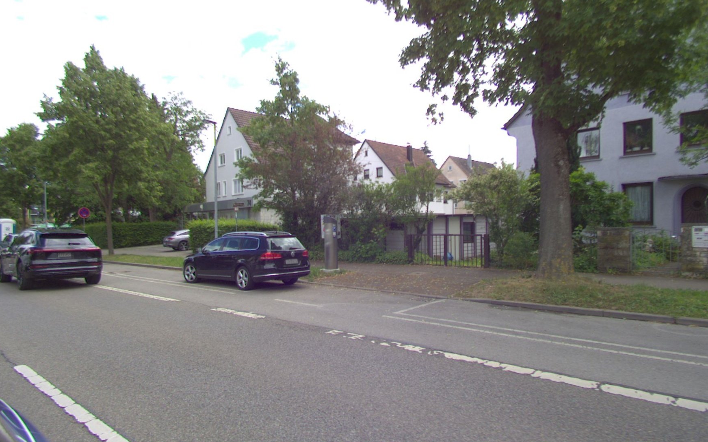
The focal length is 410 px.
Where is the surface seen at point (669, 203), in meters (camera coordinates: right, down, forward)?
(12.45, -0.67, 16.21)

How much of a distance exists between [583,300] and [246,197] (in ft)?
96.3

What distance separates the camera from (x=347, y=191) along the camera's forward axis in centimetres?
1631

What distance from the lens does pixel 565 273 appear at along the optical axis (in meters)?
8.68

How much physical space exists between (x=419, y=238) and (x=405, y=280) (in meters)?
5.31

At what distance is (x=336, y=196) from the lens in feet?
59.2

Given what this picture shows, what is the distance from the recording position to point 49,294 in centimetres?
1019

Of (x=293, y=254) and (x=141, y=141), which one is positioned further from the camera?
(x=141, y=141)

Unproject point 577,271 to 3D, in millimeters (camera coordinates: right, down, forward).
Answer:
(4794, 1051, 8768)

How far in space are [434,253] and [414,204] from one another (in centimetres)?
301

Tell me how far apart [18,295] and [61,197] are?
35.5 metres

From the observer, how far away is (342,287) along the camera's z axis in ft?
36.0

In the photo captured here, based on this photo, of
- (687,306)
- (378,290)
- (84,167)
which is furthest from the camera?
(84,167)

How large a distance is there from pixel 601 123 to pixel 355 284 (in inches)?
276

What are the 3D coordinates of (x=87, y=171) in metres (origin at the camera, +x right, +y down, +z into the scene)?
(-13.91, -2.50, 20.98)

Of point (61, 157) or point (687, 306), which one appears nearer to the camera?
point (687, 306)

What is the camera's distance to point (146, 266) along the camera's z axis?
1841 centimetres

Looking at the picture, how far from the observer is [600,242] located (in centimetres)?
1115

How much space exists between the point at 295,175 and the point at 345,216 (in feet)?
9.64

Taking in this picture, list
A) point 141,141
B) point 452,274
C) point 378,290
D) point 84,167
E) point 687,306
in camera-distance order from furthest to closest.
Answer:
point 141,141, point 84,167, point 452,274, point 378,290, point 687,306

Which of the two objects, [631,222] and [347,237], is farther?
[347,237]

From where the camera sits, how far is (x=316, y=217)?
60.7ft

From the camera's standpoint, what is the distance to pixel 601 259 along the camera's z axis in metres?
11.1
